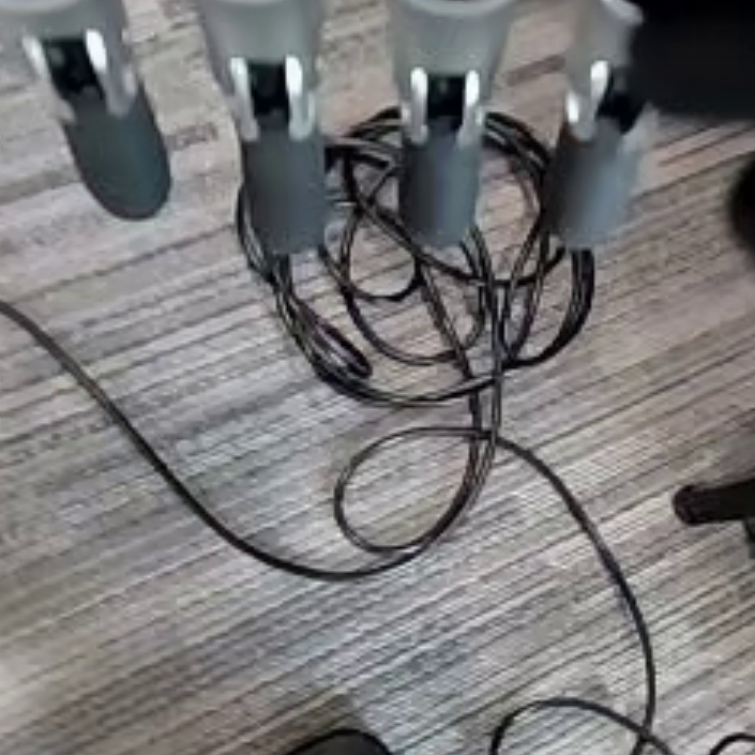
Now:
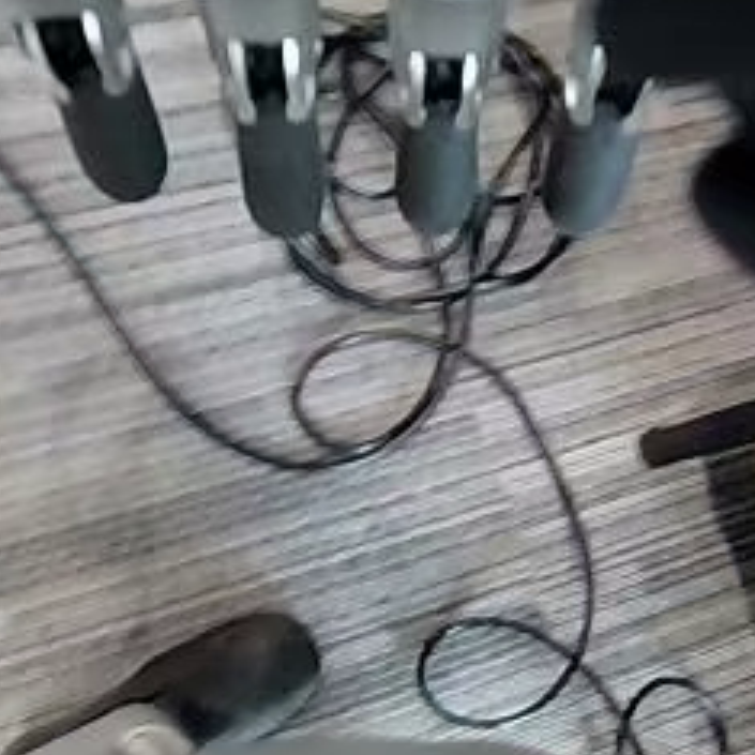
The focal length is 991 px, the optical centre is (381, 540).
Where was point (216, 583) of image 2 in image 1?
[284, 705]
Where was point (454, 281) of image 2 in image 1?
[479, 371]
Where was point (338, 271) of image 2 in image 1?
[366, 376]
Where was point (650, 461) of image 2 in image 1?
[687, 518]
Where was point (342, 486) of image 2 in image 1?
[394, 589]
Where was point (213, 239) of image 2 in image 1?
[241, 361]
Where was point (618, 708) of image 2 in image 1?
out of view
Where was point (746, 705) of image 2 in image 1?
out of view
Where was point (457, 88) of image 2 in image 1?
on the gripper
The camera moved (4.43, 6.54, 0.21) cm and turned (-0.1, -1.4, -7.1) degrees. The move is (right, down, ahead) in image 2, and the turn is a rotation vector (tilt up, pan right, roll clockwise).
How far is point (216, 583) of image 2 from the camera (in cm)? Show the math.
Same point in image 1: (284, 705)
Lens distortion: small
With the camera's turn undone = (284, 705) rotated by (0.1, 1.4, 7.1) degrees = (289, 691)
Parallax in y = 691 − 583 = 108 px
Pixels from centre = 691 − 540 = 151 px
Depth = (focal length × move down − pixels from centre × move ahead) / parallax = (991 × 6.54 − 151 × 0.21) / 108 = (6481.14 − 31.71) / 108 = 6449.43 / 108 = 59.7 cm
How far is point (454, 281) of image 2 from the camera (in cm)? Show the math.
Same point in image 1: (479, 371)
Lens distortion: small
With the camera's turn undone = (479, 371) rotated by (0.1, 1.4, 7.1) degrees = (524, 384)
Parallax in y = 384 − 281 = 103 px
Pixels from centre = 384 − 540 = -156 px
Depth = (focal length × move down − pixels from centre × move ahead) / parallax = (991 × 6.54 − (-156) × 0.21) / 103 = (6481.14 − (-32.76)) / 103 = 6513.9 / 103 = 63.2 cm
